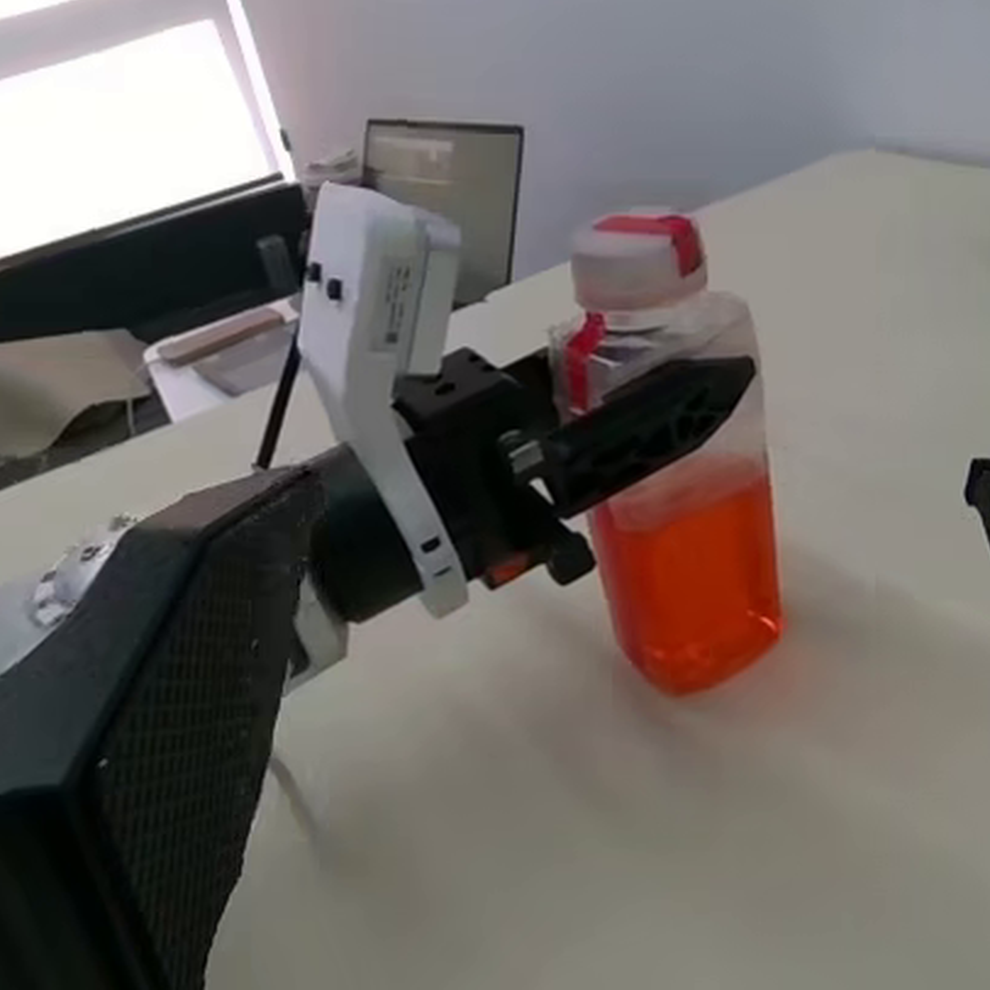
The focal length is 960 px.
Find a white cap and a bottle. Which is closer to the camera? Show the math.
White cap: at (637, 259), depth ~ 26.5 cm
Bottle: at (686, 540), depth ~ 30.1 cm
Depths: 26.5 < 30.1
Answer: white cap
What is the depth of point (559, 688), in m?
0.34
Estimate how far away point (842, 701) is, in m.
0.31
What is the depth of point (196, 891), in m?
0.07
